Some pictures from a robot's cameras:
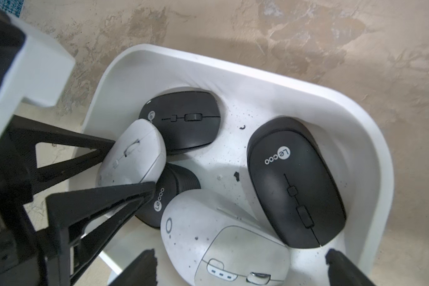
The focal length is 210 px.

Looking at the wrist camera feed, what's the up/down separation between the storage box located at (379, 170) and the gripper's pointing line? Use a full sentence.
In the eye-in-hand camera, the up/down gap between the gripper's aim and the storage box located at (379, 170) is 2.8 centimeters up.

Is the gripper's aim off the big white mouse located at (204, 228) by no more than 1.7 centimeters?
No

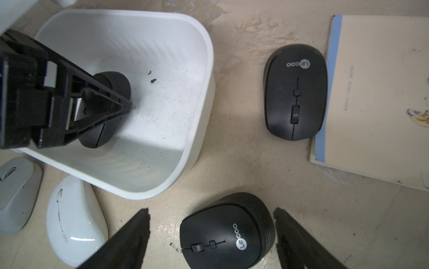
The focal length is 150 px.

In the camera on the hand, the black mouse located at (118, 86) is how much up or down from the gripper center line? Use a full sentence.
To line the gripper up with the black mouse located at (118, 86) in its own frame, it must move 5.2 centimeters up.

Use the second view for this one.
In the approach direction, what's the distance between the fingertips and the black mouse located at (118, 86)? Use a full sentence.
In the gripper's forward direction, the gap from the tips to the black mouse located at (118, 86) measures 13.2 centimeters.

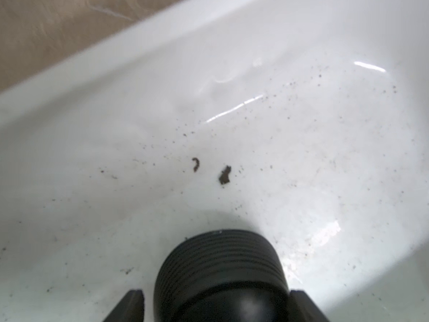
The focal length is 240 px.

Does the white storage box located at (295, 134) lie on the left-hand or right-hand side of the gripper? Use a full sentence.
Horizontally, the white storage box located at (295, 134) is offset from the gripper to the right.

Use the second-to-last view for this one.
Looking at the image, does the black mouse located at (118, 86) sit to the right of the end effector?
No

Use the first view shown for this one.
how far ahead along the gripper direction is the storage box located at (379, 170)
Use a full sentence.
The gripper's remaining advance to be level with the storage box located at (379, 170) is 3.0 centimeters.

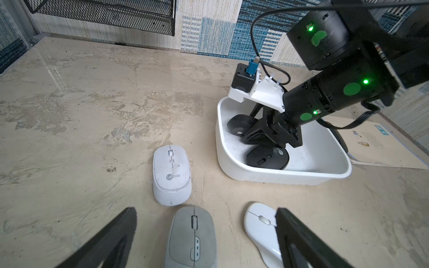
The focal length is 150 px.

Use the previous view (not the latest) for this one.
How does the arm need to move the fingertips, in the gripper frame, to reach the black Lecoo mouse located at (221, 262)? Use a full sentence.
The fingertips will meet the black Lecoo mouse located at (221, 262) after a gripper-frame move of 0.1 centimeters right, 1.8 centimeters up and 0.2 centimeters forward.

